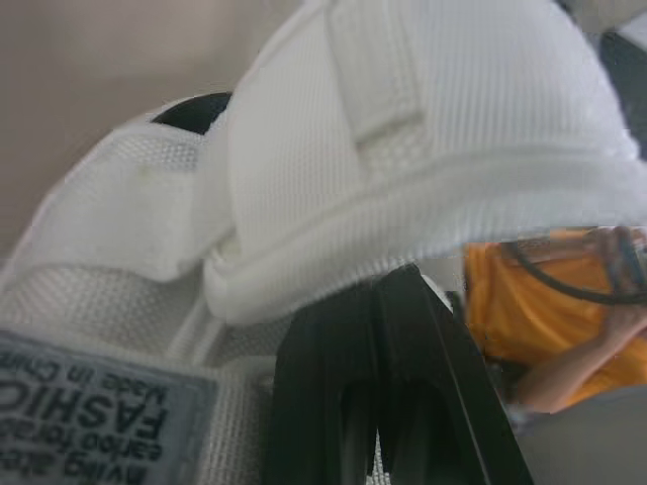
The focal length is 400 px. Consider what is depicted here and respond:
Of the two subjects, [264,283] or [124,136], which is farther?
[124,136]

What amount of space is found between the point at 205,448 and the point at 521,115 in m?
0.068

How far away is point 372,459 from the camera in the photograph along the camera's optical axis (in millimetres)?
61

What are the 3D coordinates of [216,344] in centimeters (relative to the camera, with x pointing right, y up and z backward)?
(-2.1, -1.9, -7.5)

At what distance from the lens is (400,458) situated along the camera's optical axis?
0.062m

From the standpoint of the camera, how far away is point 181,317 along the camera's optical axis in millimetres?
75

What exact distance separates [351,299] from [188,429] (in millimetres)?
33

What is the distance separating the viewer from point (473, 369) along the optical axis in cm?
6.0

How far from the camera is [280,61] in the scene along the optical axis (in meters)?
0.071

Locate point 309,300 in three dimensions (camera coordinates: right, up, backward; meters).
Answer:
(-0.003, -0.009, -0.064)

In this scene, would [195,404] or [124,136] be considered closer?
[195,404]

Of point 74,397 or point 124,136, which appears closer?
point 74,397

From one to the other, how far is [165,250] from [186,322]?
1.5 cm

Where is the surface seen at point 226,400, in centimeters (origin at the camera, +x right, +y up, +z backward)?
(-1.7, -2.6, -6.7)

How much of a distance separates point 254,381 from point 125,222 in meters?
0.039

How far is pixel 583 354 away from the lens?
81.5cm

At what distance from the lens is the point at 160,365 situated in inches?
2.57

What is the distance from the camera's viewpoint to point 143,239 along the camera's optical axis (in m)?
0.076

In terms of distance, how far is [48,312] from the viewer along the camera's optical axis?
0.065 metres
